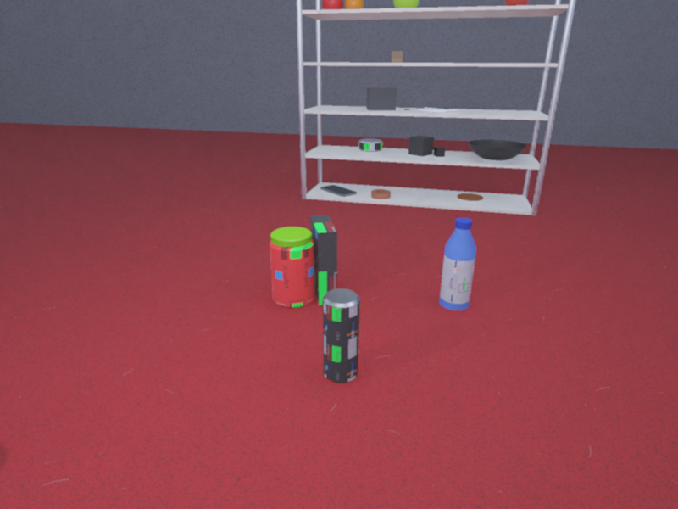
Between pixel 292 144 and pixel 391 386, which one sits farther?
pixel 292 144

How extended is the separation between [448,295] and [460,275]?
0.05 metres

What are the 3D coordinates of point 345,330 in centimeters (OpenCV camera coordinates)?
(0.9, 10.5, 62.3)

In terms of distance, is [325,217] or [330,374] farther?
[325,217]

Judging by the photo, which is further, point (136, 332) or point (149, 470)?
point (136, 332)

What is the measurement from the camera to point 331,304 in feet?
2.01

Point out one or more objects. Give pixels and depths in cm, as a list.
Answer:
- box (324, 255): 84.2 cm
- can (341, 335): 62.6 cm
- jar (292, 266): 82.8 cm
- bottle (458, 267): 83.0 cm

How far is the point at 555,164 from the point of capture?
2193 millimetres

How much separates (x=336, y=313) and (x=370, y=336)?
7.36 inches

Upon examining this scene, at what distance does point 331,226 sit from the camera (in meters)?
0.85

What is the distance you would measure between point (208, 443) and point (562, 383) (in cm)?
50.9

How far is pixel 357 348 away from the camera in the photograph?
651mm

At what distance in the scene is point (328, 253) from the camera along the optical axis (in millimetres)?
841

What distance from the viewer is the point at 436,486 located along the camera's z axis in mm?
500

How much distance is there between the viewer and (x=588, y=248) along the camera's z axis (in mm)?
1163

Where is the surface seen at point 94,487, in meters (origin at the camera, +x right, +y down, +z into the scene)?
(-0.271, 0.258, 0.497)

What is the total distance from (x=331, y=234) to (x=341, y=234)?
1.394ft

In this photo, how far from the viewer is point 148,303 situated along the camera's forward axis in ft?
2.90
